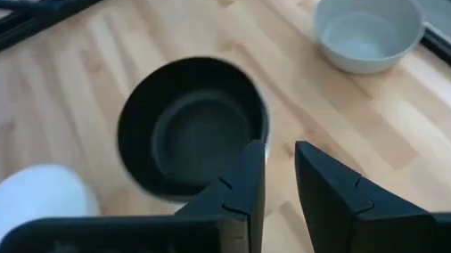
Ignoring left-right and up-down, how far ahead of the fingers along the tool axis is the black bowl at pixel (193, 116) in millimetres? Reply in plain English.
Looking down the gripper's axis, the fingertips are behind the black bowl by 244 millimetres.
Relative to the gripper, how far over to the left or right is the black bowl in millimetres? Reply in plain English.
In the left-right direction, the black bowl is displaced from the claw by 94 millimetres left.
